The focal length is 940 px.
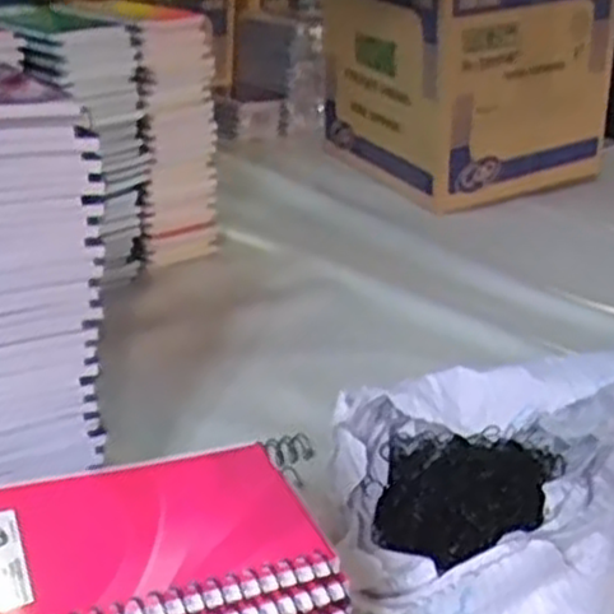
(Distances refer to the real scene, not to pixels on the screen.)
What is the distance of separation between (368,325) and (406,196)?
406mm

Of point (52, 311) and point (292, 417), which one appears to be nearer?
point (52, 311)

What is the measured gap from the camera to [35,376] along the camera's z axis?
1.666ft

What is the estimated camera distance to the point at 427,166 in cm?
122.4

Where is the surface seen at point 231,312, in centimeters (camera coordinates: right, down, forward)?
(-7.4, 0.6, 92.6)

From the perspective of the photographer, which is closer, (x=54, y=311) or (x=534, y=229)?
(x=54, y=311)

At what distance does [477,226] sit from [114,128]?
550mm

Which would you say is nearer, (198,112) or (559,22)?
(198,112)

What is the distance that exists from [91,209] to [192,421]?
11.64 inches

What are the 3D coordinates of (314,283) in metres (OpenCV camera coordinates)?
(0.008, -0.025, 0.988)

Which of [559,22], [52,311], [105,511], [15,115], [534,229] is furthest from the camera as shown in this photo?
[534,229]

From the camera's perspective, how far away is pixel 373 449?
578mm

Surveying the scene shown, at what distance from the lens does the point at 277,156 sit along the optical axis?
61.13 inches

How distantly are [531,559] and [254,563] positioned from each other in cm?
21.6

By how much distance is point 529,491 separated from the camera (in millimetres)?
542

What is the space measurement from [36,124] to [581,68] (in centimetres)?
93.8

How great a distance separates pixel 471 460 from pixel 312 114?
1.032 m

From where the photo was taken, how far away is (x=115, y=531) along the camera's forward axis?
328mm

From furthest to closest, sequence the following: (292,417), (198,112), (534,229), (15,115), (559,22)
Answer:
(534,229) → (559,22) → (198,112) → (292,417) → (15,115)

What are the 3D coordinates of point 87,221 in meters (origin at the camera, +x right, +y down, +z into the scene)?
(-0.113, -0.044, 0.488)

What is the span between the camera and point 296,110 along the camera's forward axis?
4.940ft

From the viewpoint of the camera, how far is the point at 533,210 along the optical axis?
4.227 ft

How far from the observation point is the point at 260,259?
3.434 feet
